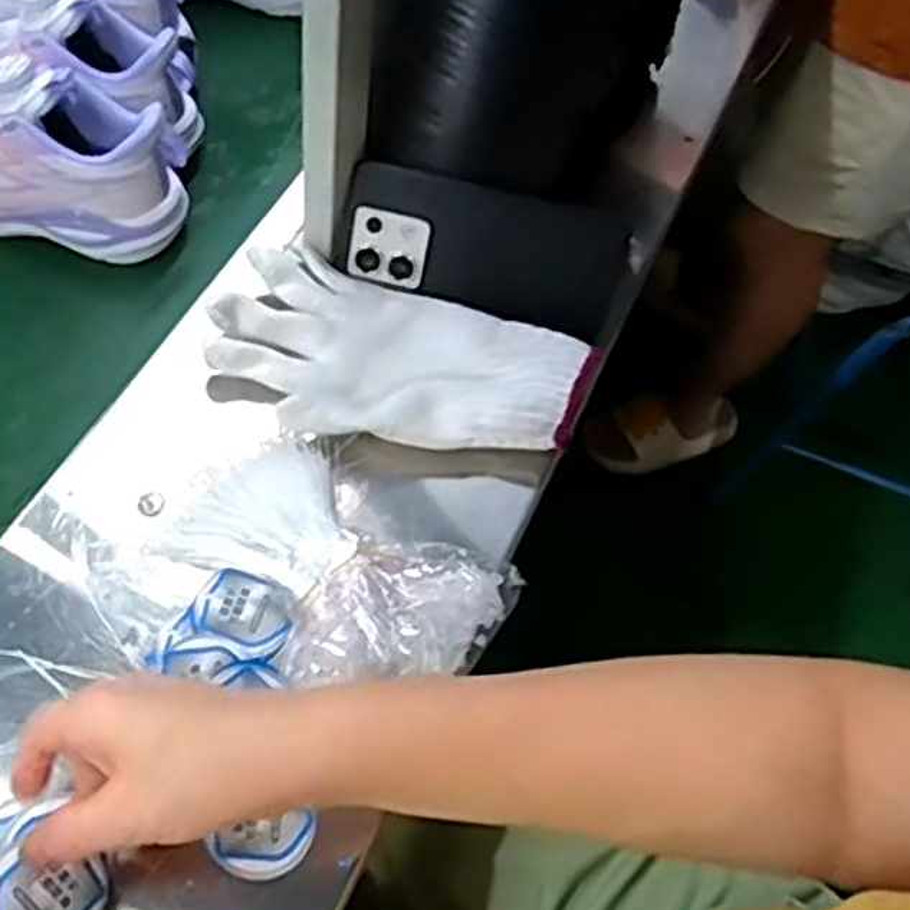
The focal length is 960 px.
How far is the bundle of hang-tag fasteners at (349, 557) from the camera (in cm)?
48.3
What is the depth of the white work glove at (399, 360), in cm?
54.2
